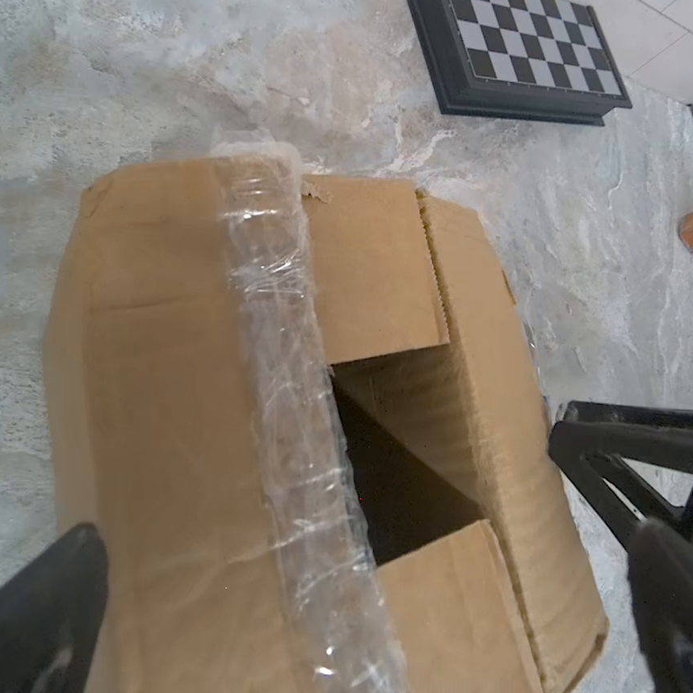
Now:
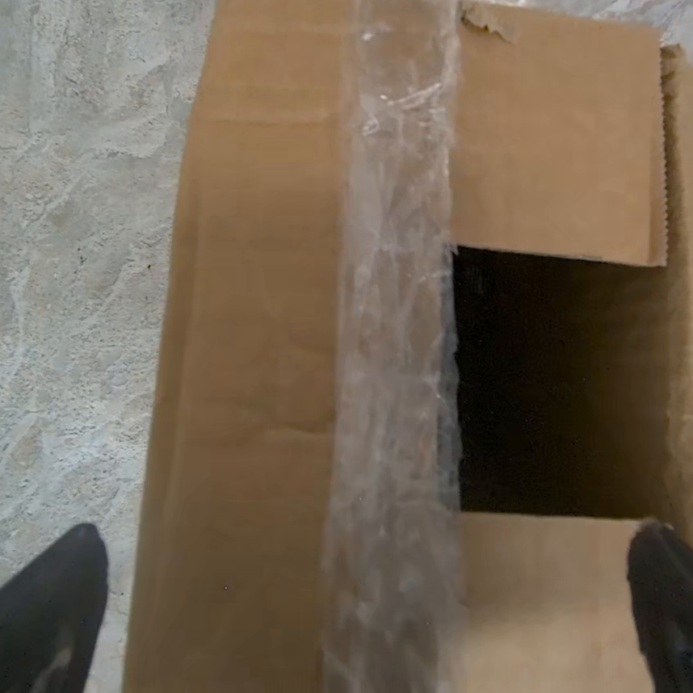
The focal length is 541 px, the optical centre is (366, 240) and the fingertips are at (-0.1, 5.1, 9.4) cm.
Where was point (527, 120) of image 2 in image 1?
[349, 258]
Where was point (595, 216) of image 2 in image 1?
[403, 318]
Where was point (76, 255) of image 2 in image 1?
out of view
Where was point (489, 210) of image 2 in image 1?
[338, 330]
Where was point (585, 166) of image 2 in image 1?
[387, 288]
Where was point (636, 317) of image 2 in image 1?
[434, 380]
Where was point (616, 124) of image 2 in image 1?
[403, 251]
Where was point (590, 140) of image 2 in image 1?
[389, 265]
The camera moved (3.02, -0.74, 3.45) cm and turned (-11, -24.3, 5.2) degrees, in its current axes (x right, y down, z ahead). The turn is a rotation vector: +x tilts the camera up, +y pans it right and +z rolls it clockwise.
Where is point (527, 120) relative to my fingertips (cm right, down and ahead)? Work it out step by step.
Match in image 1: (349, 258)
Lens distortion: small
Corrected for the turn = (349, 258) rotated by (11, 24.3, -5.2) degrees = (589, 139)
Disparity in x = 589 − 527 = 62 px
Pixels from centre = 589 − 366 = 223 px
Depth = (focal length × move right − pixels from centre × move ahead) ÷ disparity = (541 × 3.02 − 223 × 3.45) ÷ 62 = (1633.82 − 769.35) ÷ 62 = 864.47 ÷ 62 = 13.9 cm
Right of the camera ≈ 4.2 cm
Down from the camera ≈ -2.9 cm
Offset = (right, down, depth) − fingertips = (4.2, -2.9, 13.9) − (-0.1, 5.1, 9.4) = (4.3, -8.0, 4.5) cm
Between the fingers? no
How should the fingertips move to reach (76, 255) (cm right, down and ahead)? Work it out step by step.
Match in image 1: out of view, so can't triangulate
Depth by eye ≈ 27.6 cm
Right of the camera = (x − centre x) × depth ÷ focal length = (76 − 366) × 27.6 ÷ 541 = -14.8 cm
Down from the camera = (y − centre y) × depth ÷ focal length = (255 − 240) × 27.6 ÷ 541 = 0.8 cm
Offset = (right, down, depth) − fingertips = (-14.8, 0.8, 27.6) − (-0.1, 5.1, 9.4) = (-14.7, -4.3, 18.2) cm
Between the fingers? no
